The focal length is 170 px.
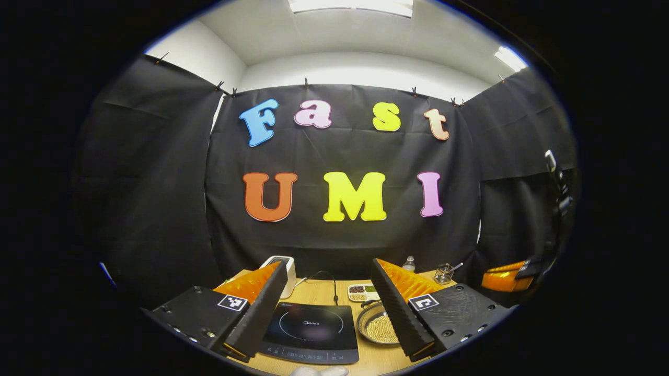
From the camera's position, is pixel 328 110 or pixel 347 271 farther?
pixel 328 110

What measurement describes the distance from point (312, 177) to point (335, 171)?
130 millimetres

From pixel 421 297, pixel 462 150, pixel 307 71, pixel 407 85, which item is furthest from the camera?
pixel 307 71

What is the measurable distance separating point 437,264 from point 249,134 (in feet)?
4.86

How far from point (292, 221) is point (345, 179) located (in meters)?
0.38

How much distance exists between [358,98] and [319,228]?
931 mm

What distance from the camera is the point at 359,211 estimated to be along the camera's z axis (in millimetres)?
875

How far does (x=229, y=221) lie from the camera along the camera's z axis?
2.635 ft

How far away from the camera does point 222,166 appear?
83.5 centimetres

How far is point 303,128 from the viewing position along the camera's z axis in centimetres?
90.8

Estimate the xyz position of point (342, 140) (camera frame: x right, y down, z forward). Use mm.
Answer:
(53, -321, 909)

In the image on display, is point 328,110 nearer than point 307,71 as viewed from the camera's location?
Yes

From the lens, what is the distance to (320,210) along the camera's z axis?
86.6cm

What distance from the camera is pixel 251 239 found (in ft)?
2.67

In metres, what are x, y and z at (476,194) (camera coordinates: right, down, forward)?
(0.965, 0.026, 0.813)

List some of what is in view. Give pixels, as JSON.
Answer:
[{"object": "induction cooktop", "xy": [312, 330]}]

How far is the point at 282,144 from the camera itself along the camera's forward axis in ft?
2.95

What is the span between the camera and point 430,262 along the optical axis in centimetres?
81.1
